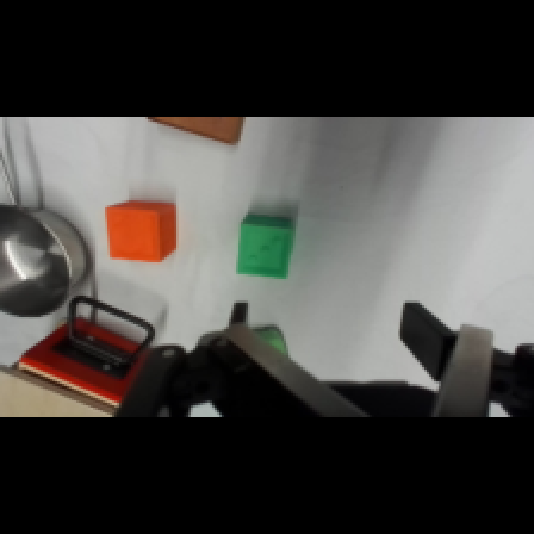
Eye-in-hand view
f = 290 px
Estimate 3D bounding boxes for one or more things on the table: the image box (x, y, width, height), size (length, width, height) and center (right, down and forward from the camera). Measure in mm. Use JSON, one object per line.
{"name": "green object", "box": [238, 215, 58, 64], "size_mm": [59, 55, 53], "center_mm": [0, -26, 320]}
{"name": "orange cube", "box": [107, 200, 69, 62], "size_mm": [60, 60, 49], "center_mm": [-134, -42, 323]}

